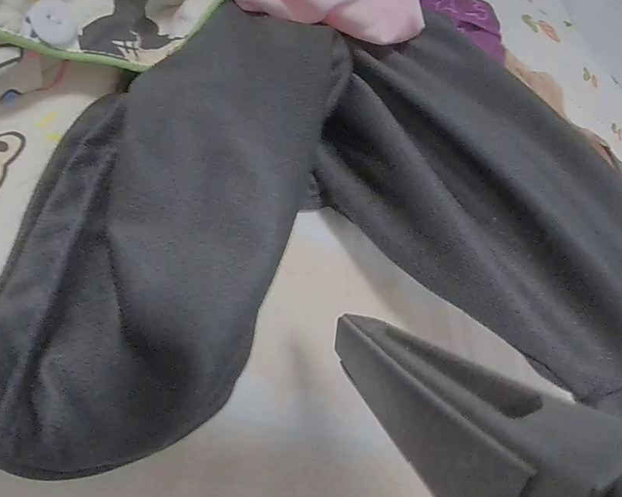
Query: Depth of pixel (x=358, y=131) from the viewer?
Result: 0.163 m.
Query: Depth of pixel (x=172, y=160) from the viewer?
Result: 0.103 m.
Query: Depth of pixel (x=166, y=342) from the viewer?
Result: 0.098 m.
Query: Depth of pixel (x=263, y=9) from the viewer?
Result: 0.139 m.
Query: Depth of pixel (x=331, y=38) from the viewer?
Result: 0.151 m.
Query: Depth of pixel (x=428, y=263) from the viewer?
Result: 0.158 m.
